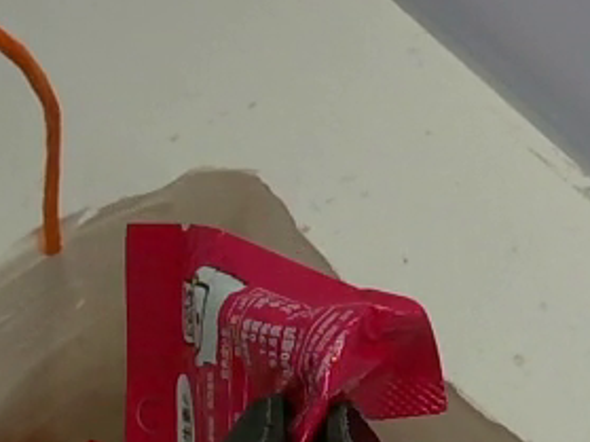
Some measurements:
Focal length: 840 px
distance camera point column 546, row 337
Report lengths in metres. 0.545
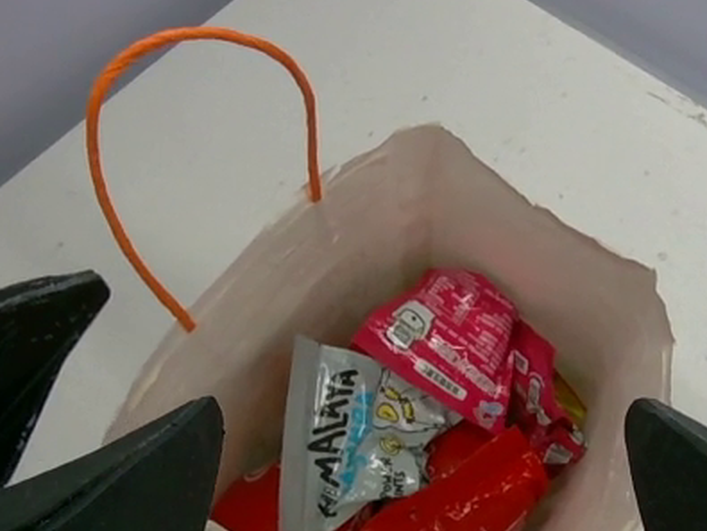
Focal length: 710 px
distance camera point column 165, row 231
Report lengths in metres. 0.600
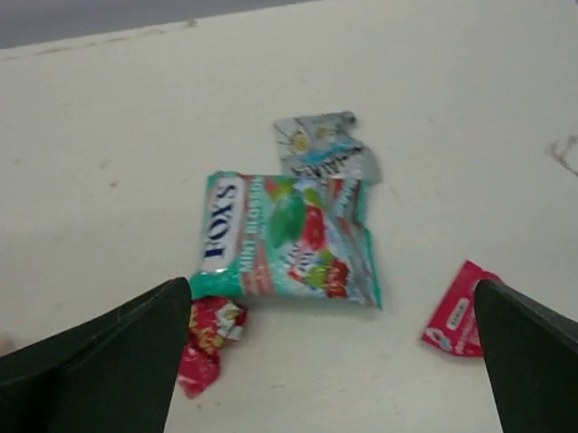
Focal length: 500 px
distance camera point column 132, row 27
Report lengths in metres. 0.605
